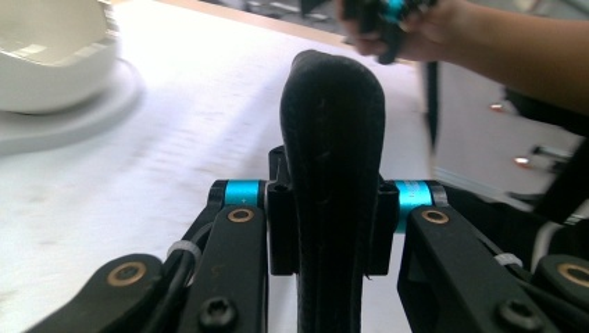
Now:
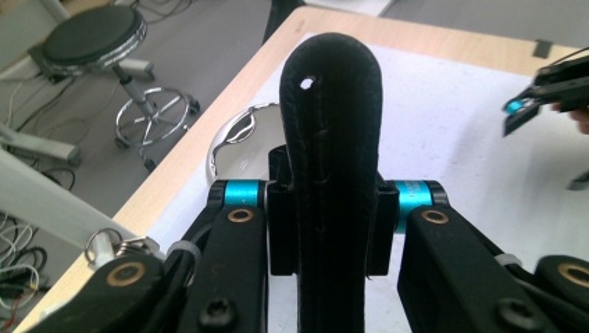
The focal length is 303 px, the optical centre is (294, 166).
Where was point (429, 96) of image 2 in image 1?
[252, 48]
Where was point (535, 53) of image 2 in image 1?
[343, 41]
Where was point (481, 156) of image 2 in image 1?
hidden
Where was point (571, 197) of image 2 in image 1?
hidden
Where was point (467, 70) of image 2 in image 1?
[288, 38]
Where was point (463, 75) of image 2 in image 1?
[284, 40]
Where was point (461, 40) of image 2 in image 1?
[288, 27]
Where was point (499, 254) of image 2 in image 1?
on the gripper
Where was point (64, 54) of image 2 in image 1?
out of view
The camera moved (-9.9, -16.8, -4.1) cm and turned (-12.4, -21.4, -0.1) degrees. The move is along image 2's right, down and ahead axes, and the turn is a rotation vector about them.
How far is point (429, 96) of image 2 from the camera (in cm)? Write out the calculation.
In image 1: (252, 48)
Lens distortion: small
With the camera's turn undone = (252, 48) rotated by (12.4, 21.4, 0.1) degrees = (369, -40)
Parallax in y = -40 - 96 = -136 px
Pixels from centre = -40 - 166 = -206 px
Depth = (focal length * move down - pixels from centre * move ahead) / parallax = (303 * (-16.8) - (-206) * (-4.1)) / (-136) = (-5090.4 - 844.6) / (-136) = -5935 / (-136) = 43.6 cm
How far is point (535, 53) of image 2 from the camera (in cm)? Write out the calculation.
In image 1: (343, 41)
Lens distortion: small
With the camera's turn undone = (343, 41) rotated by (12.4, 21.4, 0.1) degrees = (491, -75)
Parallax in y = -75 - 53 = -128 px
Pixels from centre = -75 - 166 = -241 px
Depth = (focal length * move down - pixels from centre * move ahead) / parallax = (303 * (-16.8) - (-241) * (-4.1)) / (-128) = (-5090.4 - 988.1) / (-128) = -6078.5 / (-128) = 47.5 cm
